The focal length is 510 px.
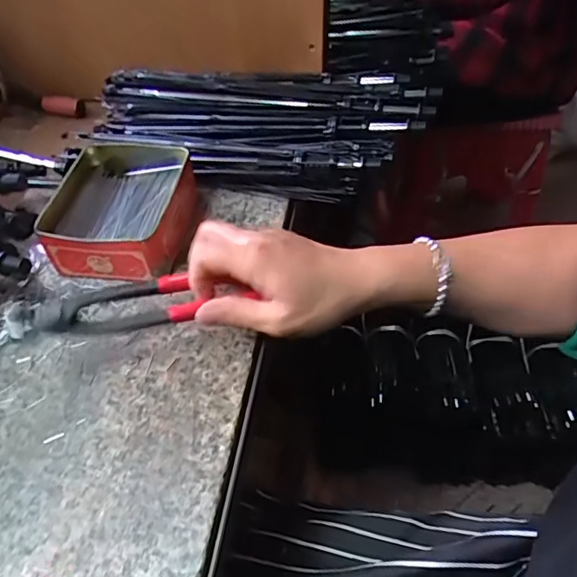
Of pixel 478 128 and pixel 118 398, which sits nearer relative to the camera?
pixel 118 398

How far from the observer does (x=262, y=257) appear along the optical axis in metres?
0.32

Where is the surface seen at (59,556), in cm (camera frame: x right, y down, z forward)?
(-12.7, 14.8, 28.1)

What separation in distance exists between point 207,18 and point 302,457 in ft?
2.60

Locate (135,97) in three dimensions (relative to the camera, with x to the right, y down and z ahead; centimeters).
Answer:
(-15.2, -18.9, 50.5)

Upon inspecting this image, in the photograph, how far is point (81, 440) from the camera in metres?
0.33

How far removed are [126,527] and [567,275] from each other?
0.32 m

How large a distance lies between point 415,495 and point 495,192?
0.80 m

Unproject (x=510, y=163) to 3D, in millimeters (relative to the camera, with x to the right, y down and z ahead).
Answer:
(533, -301, 1223)

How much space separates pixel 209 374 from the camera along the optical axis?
35.3 cm

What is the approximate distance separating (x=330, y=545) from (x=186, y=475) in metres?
0.17

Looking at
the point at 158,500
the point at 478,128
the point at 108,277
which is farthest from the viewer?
the point at 478,128

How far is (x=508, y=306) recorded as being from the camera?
1.166 feet

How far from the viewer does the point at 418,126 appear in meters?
0.44

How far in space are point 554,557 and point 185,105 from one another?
0.47m

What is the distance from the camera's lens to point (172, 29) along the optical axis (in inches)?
22.64

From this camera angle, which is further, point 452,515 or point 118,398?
point 452,515

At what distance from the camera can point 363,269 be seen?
0.34 meters

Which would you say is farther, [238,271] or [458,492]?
[458,492]

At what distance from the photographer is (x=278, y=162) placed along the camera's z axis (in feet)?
1.44

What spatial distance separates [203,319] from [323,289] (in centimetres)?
8.1

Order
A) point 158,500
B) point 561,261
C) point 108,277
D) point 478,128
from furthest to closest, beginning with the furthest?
point 478,128, point 108,277, point 561,261, point 158,500

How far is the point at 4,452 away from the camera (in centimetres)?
32.2
